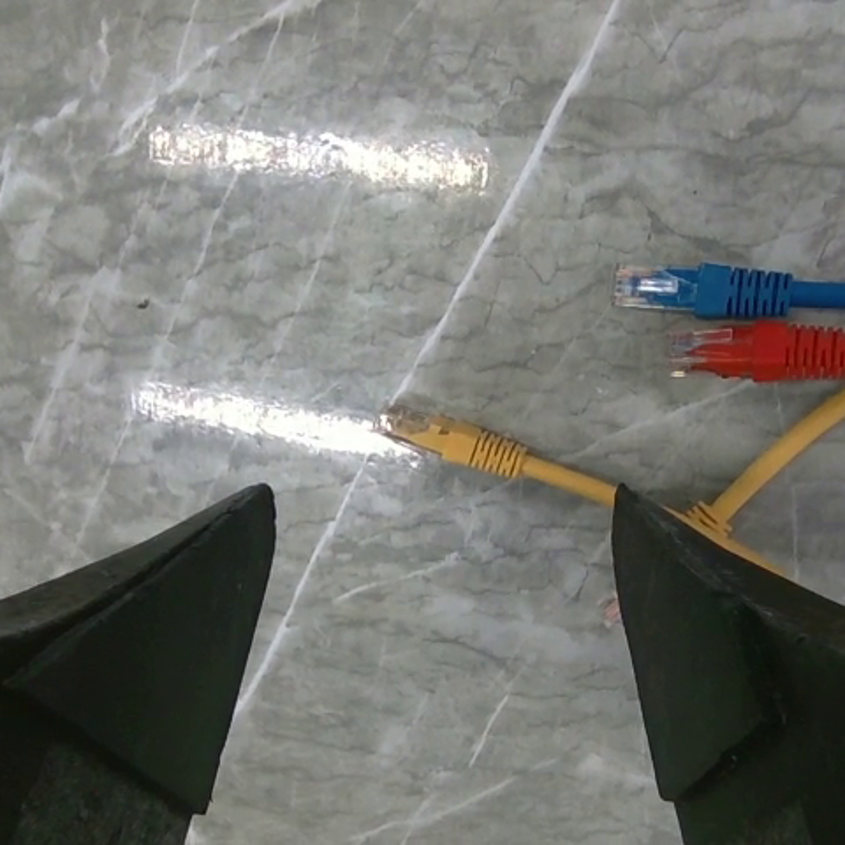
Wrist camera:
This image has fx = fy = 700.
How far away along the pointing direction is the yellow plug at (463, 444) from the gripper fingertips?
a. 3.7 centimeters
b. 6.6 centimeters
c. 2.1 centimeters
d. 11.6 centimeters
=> a. 3.7 centimeters
